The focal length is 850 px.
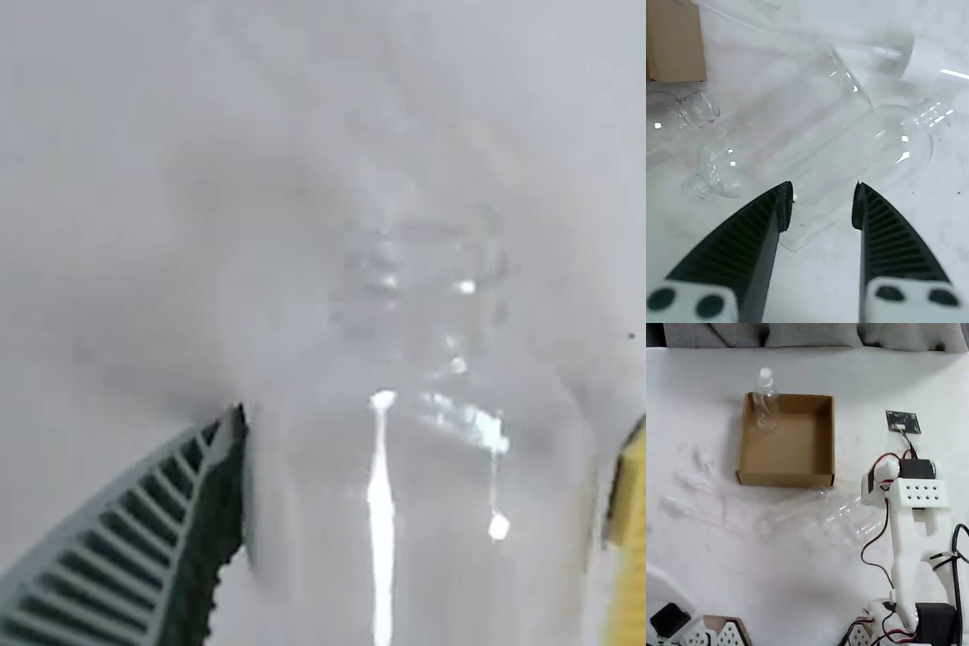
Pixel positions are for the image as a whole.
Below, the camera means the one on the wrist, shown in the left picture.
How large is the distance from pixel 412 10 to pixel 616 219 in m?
0.039

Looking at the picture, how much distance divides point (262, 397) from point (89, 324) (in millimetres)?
27

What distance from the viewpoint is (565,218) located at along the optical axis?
0.115m

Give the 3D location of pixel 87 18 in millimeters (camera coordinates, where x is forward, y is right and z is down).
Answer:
(106, -29, -38)

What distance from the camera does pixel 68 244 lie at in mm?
117

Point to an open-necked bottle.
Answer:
(414, 577)

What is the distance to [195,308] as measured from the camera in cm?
12.1

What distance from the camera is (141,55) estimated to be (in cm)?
10.8

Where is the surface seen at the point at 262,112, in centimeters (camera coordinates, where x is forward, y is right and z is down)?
(11.0, -0.8, -2.7)

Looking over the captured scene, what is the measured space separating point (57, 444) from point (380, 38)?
0.247 feet

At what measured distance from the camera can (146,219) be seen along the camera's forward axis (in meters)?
0.116

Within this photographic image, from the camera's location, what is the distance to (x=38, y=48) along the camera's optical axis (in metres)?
0.108

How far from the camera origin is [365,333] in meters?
0.116

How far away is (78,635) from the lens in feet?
0.280

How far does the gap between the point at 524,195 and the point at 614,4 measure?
26 millimetres
